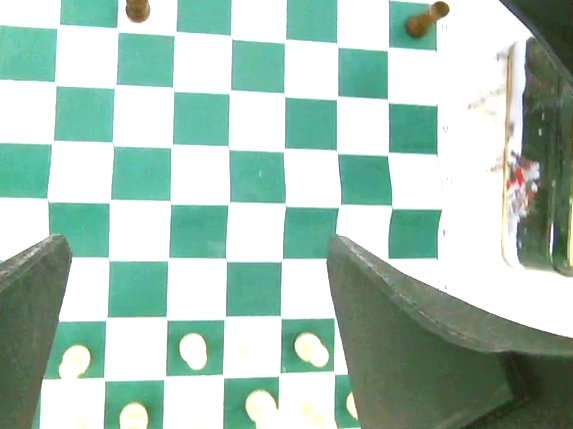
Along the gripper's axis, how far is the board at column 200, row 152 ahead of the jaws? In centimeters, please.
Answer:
13.3 centimeters.
